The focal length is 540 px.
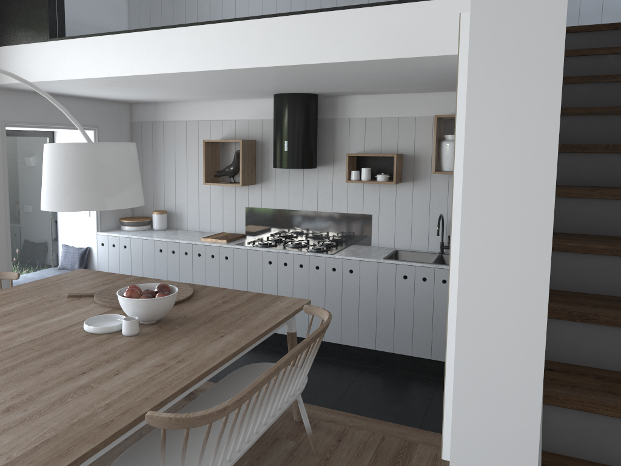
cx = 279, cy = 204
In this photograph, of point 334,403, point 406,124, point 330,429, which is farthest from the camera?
point 406,124

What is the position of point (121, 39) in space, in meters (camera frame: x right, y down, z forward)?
(-1.09, -1.13, 3.68)

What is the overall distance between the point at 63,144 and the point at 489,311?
5.97 feet

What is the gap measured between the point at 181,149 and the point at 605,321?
15.5ft

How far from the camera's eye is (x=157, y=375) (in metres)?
2.16

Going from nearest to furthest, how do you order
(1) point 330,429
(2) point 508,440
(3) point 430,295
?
(2) point 508,440 → (1) point 330,429 → (3) point 430,295

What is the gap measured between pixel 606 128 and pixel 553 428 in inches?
66.2

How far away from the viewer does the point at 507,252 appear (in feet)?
3.62

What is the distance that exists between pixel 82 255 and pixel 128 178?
3732 millimetres

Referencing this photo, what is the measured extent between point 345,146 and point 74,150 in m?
3.18

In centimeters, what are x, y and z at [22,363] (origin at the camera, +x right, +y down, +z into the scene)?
(-109, 68, 227)

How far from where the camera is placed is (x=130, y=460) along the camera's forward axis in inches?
81.9

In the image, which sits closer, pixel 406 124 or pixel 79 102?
pixel 406 124

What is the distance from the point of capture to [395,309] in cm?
440

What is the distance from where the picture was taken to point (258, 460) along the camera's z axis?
2.87 m

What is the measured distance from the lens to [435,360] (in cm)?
430

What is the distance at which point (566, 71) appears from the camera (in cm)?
320

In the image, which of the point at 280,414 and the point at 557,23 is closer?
the point at 557,23

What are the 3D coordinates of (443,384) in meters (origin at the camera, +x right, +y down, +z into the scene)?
(1.26, 1.39, 4.13)

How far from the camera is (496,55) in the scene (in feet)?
3.54

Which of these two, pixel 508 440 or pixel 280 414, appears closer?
pixel 508 440

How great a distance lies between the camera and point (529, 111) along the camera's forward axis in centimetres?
106

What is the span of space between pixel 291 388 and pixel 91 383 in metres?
0.93
